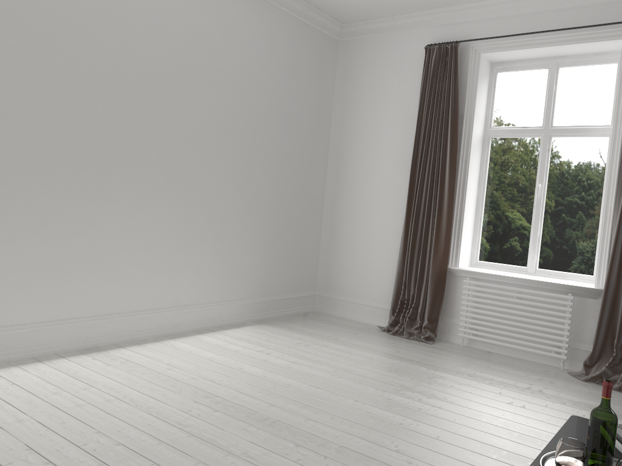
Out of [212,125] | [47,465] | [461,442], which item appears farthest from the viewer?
[212,125]

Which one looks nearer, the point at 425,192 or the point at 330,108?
the point at 425,192

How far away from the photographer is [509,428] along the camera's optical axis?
2.91 meters

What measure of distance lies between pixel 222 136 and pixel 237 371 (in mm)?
2000

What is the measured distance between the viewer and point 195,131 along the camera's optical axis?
427 cm

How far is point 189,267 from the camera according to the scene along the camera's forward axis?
172 inches

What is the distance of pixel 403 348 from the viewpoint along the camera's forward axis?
14.7ft

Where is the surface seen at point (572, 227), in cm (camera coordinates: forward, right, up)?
(464, 225, 5)

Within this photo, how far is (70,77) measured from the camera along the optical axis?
343cm

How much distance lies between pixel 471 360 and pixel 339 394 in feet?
5.04

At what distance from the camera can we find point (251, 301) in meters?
4.98

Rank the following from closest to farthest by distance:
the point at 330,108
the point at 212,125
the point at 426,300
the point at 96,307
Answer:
the point at 96,307 → the point at 212,125 → the point at 426,300 → the point at 330,108

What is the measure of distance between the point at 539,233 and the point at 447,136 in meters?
1.18

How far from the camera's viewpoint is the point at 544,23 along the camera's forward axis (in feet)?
14.7

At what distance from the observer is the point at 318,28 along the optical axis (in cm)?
538

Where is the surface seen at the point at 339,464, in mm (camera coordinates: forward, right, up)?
(2322, 124, -999)

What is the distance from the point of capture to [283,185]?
5203mm

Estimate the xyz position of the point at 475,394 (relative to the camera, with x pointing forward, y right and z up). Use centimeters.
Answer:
(346, 105, -103)

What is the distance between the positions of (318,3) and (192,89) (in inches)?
66.4

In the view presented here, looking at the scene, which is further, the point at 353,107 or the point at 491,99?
the point at 353,107

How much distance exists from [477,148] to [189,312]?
2972mm

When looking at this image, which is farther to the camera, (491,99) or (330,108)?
(330,108)

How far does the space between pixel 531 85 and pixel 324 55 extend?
202 cm
